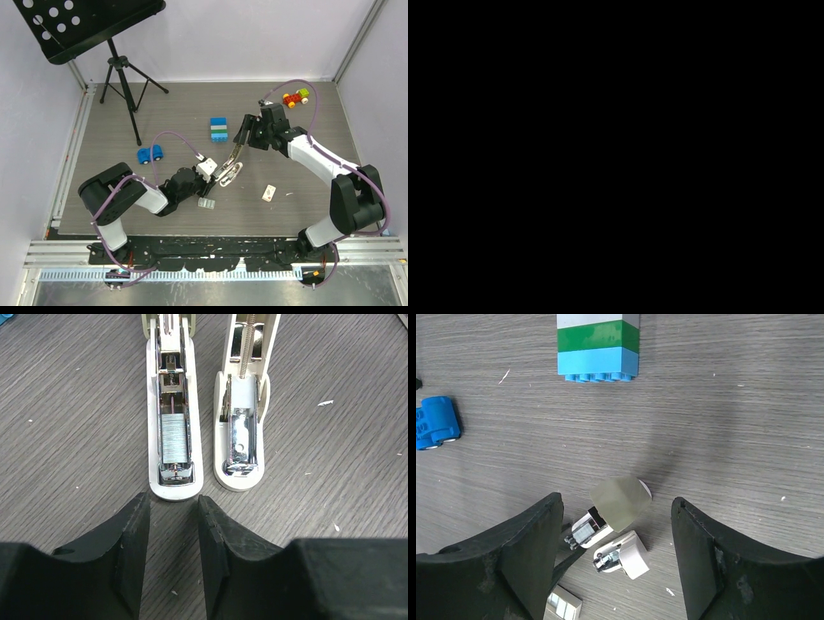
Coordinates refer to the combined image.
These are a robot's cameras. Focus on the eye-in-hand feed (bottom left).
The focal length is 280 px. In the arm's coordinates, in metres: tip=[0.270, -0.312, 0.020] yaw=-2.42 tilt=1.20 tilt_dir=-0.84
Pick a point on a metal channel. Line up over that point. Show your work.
Metal channel: at (173, 435)
Going straight down, the gripper lands at: (171, 501)
Gap right in the picture ≈ 0.002 m
Gap up in the picture ≈ 0.029 m
Picture right, in the arm's axes = (cos(yaw), sin(yaw)) = (cos(-2.42), sin(-2.42)) = (-0.751, -0.661)
Picture up, in the arm's axes = (-sin(yaw), cos(yaw)) = (0.661, -0.751)
Move = gap right · picture right + gap up · picture up = 0.002 · (-0.751, -0.661) + 0.029 · (0.661, -0.751) = (0.018, -0.023) m
New position = tip + move = (0.270, -0.312) + (0.018, -0.023) = (0.288, -0.335) m
Length of the move = √(0.018² + (-0.023)²) = 0.029 m
Already lined up (within 0.02 m)? 0.029 ≥ 0.02, so no
